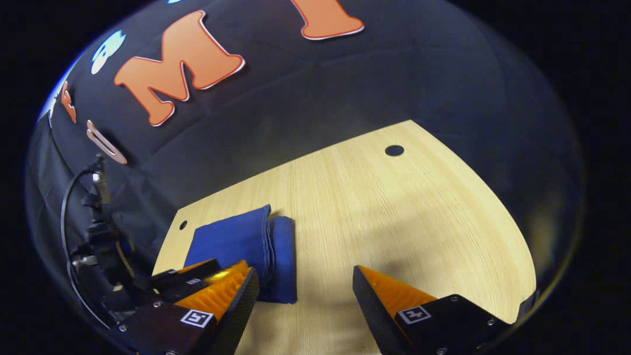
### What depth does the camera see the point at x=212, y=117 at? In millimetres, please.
454 millimetres

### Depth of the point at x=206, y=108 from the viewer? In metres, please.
0.428 metres

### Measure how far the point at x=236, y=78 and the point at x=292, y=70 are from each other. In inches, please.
5.7 inches

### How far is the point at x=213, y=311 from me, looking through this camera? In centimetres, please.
6.5 centimetres

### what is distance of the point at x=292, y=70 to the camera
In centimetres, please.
40.8 centimetres

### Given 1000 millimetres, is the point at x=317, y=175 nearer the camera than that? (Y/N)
Y

